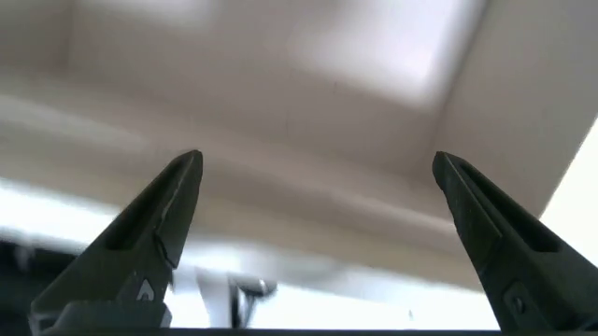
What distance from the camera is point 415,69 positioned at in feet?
0.858

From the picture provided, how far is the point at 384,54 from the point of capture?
256 mm

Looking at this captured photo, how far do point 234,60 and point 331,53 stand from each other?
8.0 cm

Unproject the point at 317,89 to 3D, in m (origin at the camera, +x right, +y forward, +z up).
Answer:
(0.017, 0.257, 0.067)

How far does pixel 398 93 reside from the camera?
10.26 inches

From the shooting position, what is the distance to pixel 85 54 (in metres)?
0.242

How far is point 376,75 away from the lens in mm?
259

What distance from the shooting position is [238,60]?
25.2 cm

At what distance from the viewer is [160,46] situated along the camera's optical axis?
0.246m

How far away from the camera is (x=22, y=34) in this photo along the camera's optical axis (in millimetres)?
209

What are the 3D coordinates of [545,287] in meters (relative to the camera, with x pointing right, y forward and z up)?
(0.059, 0.072, -0.028)

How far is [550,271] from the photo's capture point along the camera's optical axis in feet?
0.239

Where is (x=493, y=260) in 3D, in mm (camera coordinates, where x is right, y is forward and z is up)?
(59, 91, -28)
